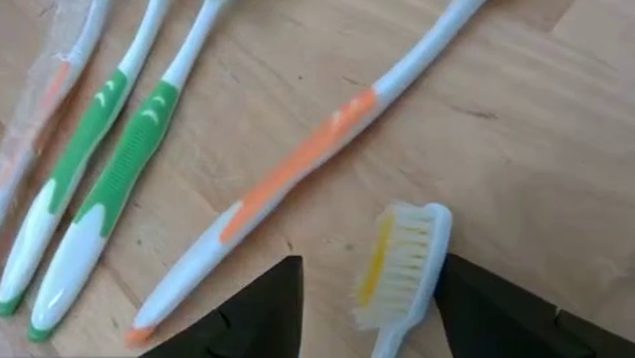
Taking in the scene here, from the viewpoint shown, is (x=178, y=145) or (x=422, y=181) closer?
(x=422, y=181)

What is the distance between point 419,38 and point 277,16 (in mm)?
45

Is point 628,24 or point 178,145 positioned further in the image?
point 178,145

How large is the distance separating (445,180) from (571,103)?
0.108 feet

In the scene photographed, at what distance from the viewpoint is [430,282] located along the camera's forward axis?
0.336 feet

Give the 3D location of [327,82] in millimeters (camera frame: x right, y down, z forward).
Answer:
(3, -28, 126)

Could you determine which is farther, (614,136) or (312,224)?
(312,224)

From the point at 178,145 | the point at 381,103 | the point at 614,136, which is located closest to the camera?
the point at 614,136

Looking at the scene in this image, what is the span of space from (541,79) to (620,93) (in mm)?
16

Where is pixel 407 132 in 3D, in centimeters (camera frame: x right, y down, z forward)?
(2.4, -1.2, 11.2)

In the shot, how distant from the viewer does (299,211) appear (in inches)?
4.89

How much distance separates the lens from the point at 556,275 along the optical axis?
0.095m

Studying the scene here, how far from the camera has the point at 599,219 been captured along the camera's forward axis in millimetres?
93

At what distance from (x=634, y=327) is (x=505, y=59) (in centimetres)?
6.6

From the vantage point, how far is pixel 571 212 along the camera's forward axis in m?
0.095

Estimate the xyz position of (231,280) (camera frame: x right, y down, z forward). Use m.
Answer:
(-0.027, 0.032, 0.133)

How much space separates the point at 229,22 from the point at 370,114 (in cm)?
5.9

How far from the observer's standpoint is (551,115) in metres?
0.098

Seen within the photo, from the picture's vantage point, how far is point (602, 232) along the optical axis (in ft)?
0.303

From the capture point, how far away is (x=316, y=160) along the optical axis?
0.387ft

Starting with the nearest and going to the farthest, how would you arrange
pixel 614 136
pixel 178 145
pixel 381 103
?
1. pixel 614 136
2. pixel 381 103
3. pixel 178 145

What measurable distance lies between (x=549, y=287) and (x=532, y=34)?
59 millimetres

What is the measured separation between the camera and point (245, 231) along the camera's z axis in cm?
12.6
